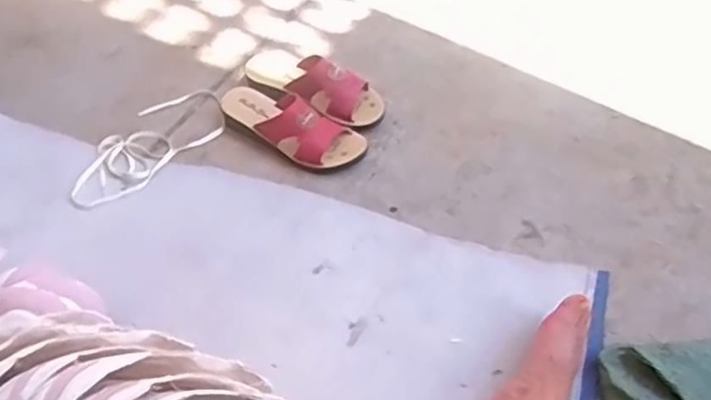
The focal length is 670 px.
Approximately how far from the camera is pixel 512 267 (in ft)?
2.838

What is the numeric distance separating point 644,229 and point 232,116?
0.606 m

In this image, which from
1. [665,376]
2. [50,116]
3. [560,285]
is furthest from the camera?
[50,116]

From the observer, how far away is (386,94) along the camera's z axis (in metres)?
1.048

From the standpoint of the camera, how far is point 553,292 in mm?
839

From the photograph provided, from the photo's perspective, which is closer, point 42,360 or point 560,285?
point 42,360

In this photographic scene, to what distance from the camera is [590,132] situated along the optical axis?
1.009m

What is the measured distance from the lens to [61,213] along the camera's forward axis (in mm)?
911

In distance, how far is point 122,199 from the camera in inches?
36.53

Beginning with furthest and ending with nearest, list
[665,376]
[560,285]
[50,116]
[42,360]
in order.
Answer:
[50,116], [560,285], [665,376], [42,360]

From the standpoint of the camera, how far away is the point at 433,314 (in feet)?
2.707

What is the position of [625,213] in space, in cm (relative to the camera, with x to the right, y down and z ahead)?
(36.7, 1.8, 90.8)

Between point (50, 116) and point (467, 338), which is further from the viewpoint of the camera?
point (50, 116)

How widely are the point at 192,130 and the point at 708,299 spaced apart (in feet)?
2.463

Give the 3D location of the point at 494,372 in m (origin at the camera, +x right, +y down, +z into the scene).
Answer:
(0.164, 0.204, 0.788)

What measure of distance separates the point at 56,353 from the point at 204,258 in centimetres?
32.9

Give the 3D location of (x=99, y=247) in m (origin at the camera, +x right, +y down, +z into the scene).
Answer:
(-0.333, 0.062, 0.876)

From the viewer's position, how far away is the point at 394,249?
87.0 centimetres

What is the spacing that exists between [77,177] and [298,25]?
0.443m

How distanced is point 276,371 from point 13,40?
70.6 centimetres

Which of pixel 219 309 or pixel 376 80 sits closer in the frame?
pixel 219 309

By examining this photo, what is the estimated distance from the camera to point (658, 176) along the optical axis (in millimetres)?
966

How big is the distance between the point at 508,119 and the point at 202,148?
0.462 metres
